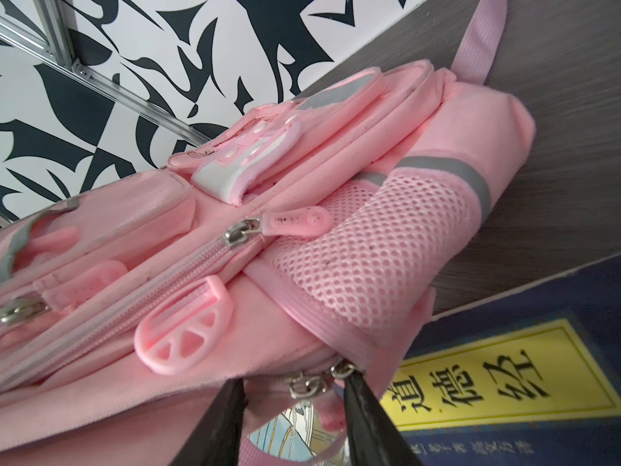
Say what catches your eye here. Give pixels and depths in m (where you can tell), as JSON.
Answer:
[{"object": "yellow label", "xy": [504, 383], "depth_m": 0.118}, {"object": "metal zip pulls", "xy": [308, 385]}]

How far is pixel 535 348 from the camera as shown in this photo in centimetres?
11.4

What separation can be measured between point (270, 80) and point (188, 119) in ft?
1.088

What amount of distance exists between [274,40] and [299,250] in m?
0.447

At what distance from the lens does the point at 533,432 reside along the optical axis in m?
0.108

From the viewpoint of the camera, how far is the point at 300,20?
1.285 ft

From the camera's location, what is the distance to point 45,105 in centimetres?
59.6

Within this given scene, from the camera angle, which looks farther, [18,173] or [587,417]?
[18,173]

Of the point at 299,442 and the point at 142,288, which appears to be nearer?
the point at 142,288

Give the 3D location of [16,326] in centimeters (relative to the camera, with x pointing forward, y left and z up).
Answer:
(9.5, 11.3, -3.3)

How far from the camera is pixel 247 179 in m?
0.148

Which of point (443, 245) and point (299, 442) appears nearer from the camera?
point (443, 245)

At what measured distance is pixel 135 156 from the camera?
715 mm

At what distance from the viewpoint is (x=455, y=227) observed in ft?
0.354

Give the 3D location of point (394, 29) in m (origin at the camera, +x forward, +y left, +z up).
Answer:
(0.327, -0.104, 0.234)

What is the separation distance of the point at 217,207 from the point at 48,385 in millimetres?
97

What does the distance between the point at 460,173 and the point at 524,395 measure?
0.300ft

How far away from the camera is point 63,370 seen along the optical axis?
8.8 centimetres
